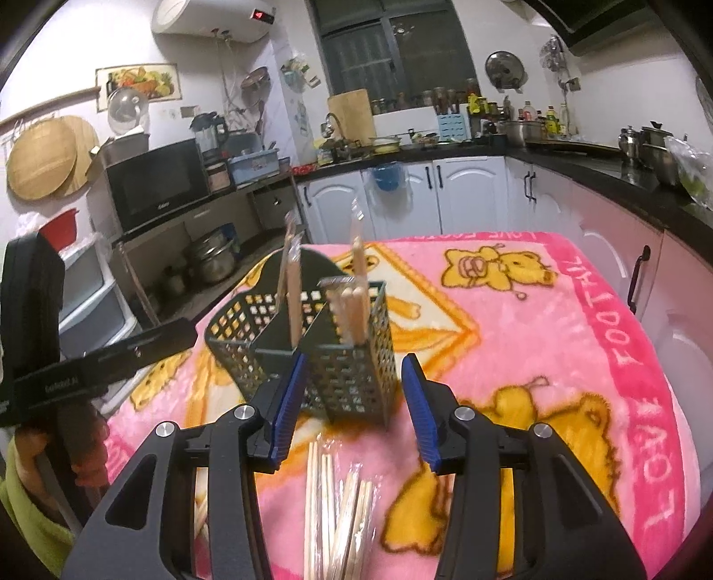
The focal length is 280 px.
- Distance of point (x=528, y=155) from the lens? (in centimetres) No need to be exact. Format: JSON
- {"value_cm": 78}
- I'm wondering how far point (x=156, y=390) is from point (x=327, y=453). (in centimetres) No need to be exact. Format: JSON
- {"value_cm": 33}
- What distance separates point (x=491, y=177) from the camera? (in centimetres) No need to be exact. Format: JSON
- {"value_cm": 124}
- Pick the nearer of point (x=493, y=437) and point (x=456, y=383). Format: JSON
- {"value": "point (x=493, y=437)"}
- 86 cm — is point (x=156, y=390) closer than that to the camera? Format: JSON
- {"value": true}
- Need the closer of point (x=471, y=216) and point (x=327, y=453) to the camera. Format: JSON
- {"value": "point (x=327, y=453)"}
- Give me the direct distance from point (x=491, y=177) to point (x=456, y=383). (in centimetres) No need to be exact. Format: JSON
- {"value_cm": 136}
